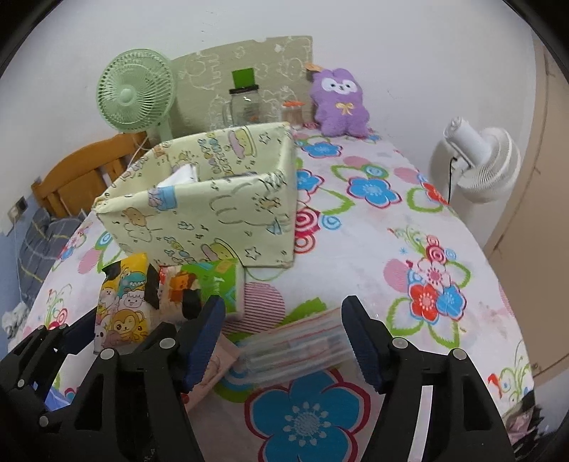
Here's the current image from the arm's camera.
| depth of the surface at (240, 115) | 0.447 meters |
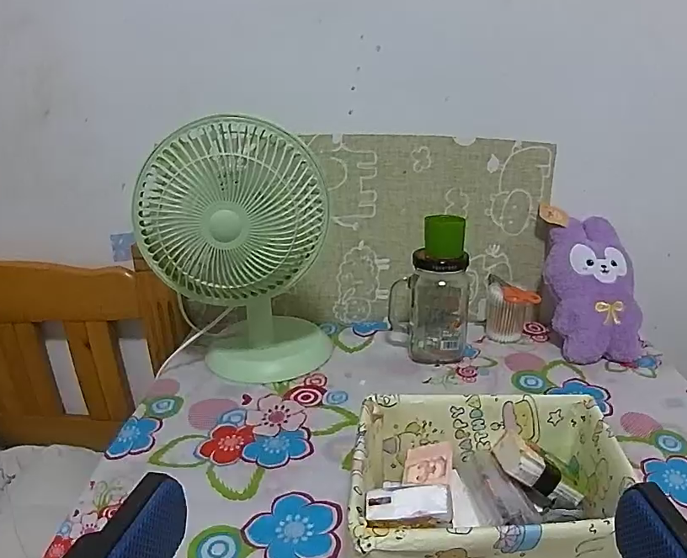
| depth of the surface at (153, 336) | 0.779 meters |
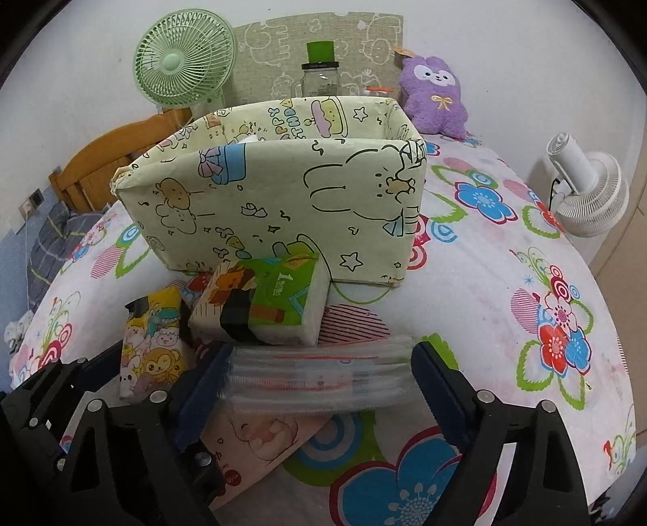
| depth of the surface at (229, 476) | 0.085 meters |
